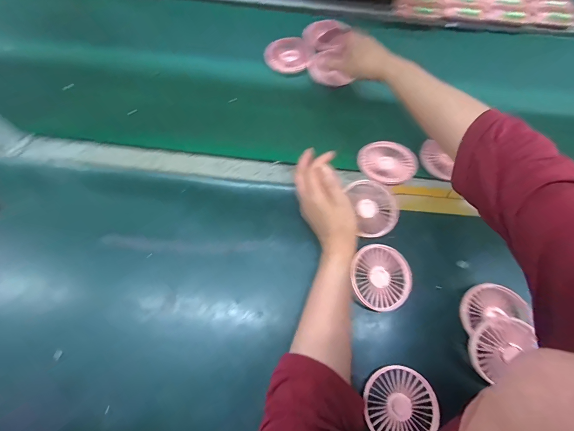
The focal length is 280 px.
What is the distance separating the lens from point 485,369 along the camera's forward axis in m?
0.36

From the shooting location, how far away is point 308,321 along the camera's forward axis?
1.152ft

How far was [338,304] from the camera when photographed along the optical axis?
357mm

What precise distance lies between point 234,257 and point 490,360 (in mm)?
365

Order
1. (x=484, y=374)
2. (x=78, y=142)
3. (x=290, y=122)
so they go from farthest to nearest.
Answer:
(x=290, y=122), (x=78, y=142), (x=484, y=374)

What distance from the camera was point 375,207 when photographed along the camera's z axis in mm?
440

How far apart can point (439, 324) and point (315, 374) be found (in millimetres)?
202

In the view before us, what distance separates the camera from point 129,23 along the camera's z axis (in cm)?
62.7

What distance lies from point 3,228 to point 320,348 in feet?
1.65

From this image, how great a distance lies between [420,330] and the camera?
1.322 feet

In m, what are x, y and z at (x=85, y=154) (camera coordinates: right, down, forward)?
(-0.331, -0.101, 0.469)

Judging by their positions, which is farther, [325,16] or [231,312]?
[325,16]

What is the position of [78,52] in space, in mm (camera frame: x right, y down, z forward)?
(-435, -338, 593)

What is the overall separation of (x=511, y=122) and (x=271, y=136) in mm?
393

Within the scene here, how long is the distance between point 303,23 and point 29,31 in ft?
1.84

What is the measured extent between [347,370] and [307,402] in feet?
0.22

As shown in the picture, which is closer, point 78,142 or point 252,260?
point 252,260

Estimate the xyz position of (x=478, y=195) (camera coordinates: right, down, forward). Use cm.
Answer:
(23.8, -2.5, 35.4)

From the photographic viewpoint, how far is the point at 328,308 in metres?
0.35

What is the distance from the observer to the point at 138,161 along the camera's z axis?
468 millimetres

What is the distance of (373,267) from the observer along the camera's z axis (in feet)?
1.31

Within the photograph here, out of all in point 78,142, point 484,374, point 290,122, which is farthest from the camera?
point 290,122

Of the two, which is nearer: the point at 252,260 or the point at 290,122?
the point at 252,260
